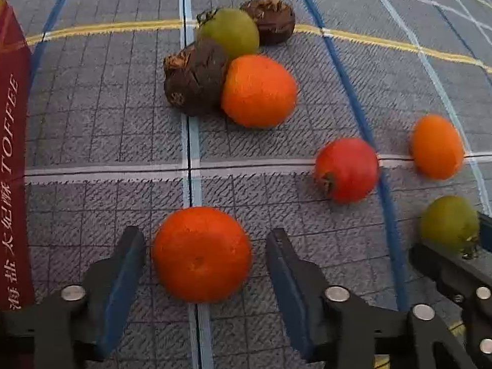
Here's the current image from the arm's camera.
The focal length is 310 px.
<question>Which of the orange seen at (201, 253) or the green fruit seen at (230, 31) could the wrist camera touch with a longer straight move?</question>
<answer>the green fruit</answer>
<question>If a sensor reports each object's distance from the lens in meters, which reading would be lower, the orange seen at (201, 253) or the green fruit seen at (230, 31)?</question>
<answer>the orange</answer>
